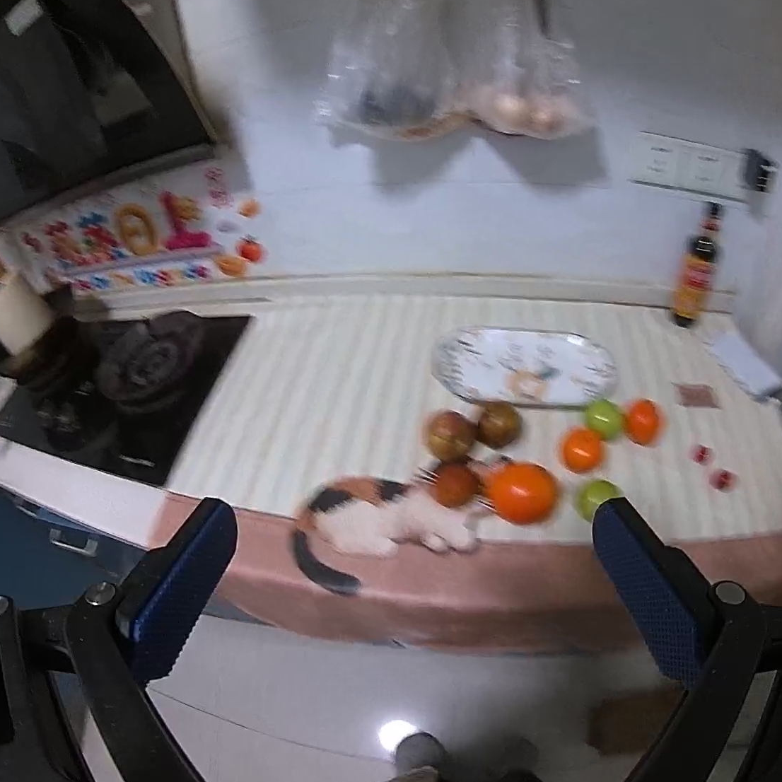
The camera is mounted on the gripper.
How far off is the plate at 479,363 from whoever took this picture?

Somewhere near 68.3 cm.

How long does the plate at 479,363 measure from end to end?

Maybe 28.9 cm.

How far would I have to move to get from the plate at 479,363 to the large orange at 522,491 in a straight line?

That's roughly 26.4 cm.

Camera distance of the large orange at 522,491?

Approximately 46.6 cm.

